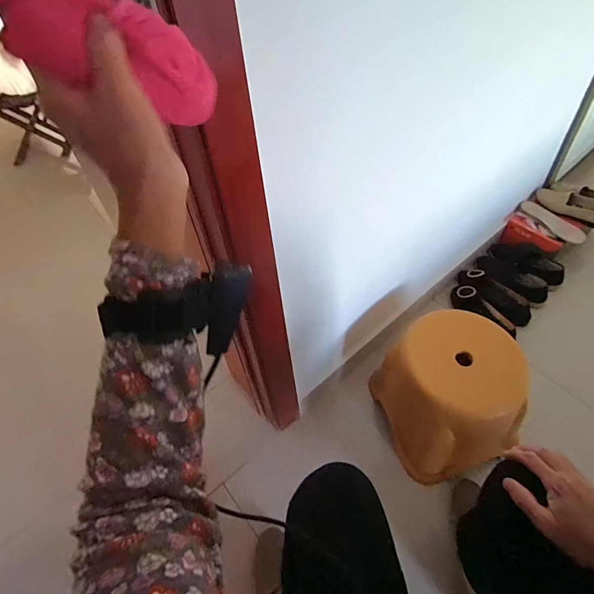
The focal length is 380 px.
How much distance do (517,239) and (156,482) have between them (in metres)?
1.407

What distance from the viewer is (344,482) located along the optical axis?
0.553 metres

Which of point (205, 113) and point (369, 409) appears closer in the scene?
point (205, 113)

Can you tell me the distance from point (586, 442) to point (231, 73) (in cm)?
125.6

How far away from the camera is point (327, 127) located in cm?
136.5

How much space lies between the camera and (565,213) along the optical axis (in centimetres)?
129.9

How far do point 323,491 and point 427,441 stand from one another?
372 millimetres

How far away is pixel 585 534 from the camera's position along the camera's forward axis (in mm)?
409

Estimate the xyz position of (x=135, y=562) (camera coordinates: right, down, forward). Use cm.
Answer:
(-8.7, 14.2, 23.0)

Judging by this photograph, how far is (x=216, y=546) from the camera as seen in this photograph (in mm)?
285

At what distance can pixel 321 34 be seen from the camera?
4.210ft

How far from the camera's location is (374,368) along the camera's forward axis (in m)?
1.144

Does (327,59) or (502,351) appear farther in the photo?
(327,59)

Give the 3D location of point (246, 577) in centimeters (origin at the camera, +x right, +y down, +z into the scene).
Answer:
(-9.7, 54.3, 82.4)

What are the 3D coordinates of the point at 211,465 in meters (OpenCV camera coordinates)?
(-0.195, 0.384, 0.947)

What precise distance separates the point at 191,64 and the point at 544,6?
4.344 feet

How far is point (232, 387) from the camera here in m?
1.031

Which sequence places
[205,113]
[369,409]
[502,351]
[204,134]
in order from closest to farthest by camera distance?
[205,113], [204,134], [502,351], [369,409]

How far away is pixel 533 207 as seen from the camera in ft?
4.431

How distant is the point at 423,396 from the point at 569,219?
3.175 ft

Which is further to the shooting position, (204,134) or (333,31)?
(333,31)

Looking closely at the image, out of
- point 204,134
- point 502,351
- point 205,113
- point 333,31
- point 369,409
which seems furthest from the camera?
point 333,31

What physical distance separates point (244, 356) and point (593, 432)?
0.960m
